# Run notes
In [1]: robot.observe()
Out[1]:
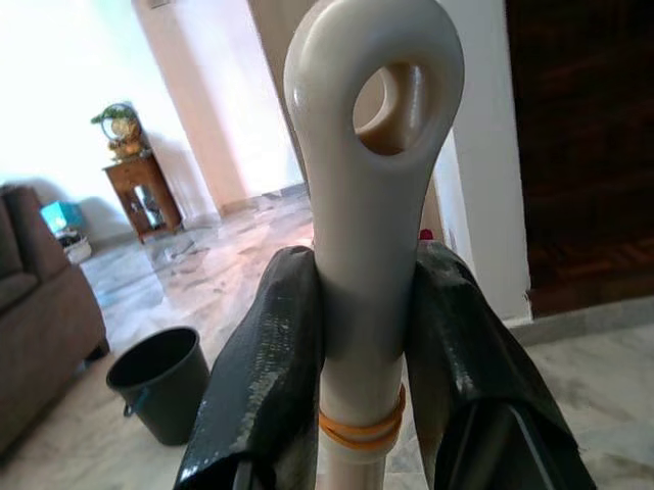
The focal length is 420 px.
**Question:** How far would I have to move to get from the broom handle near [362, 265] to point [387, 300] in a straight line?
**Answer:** 0.010 m

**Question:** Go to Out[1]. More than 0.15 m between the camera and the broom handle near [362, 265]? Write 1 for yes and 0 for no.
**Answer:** 0

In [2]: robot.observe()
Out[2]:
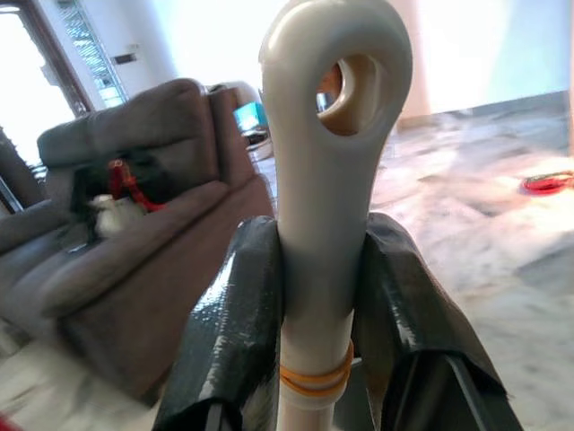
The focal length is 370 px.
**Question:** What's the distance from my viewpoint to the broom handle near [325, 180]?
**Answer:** 0.070 m

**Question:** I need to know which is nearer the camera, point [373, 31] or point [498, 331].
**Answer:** point [373, 31]

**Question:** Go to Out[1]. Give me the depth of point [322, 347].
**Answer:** 0.077 m

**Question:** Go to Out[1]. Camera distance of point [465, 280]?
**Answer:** 0.082 m

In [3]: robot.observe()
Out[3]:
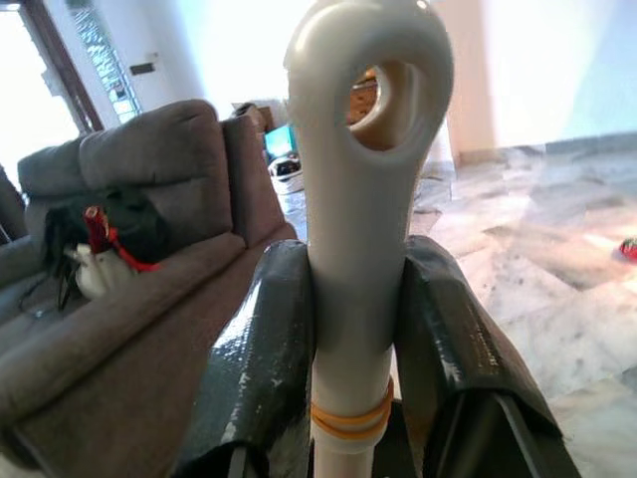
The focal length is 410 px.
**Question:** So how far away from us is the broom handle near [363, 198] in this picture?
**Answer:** 0.071 m

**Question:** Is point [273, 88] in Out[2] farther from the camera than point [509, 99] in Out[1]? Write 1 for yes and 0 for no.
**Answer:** 0

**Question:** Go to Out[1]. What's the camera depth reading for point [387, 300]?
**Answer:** 0.081 m

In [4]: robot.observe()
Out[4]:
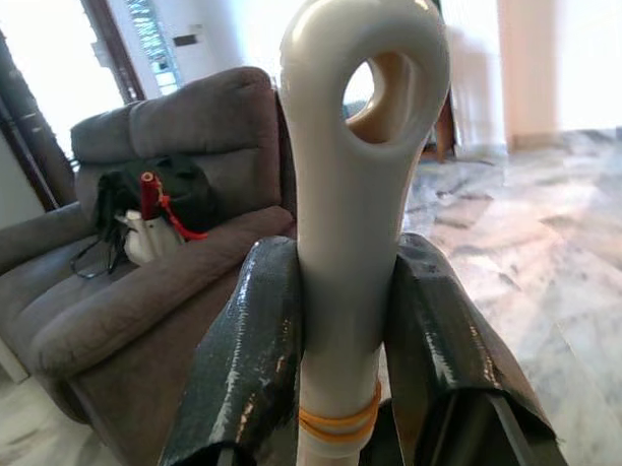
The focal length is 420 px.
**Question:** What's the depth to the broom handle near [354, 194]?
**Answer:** 0.069 m

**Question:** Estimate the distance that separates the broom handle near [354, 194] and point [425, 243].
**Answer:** 0.030 m

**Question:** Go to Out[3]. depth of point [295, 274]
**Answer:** 0.076 m

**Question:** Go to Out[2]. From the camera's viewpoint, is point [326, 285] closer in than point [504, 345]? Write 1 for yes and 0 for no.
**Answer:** 1

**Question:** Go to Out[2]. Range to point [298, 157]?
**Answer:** 0.069 m

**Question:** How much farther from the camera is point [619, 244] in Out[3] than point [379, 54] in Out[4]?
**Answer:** 1.274 m

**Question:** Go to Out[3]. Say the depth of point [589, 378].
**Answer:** 0.920 m

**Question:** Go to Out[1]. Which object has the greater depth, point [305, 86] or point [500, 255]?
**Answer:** point [500, 255]

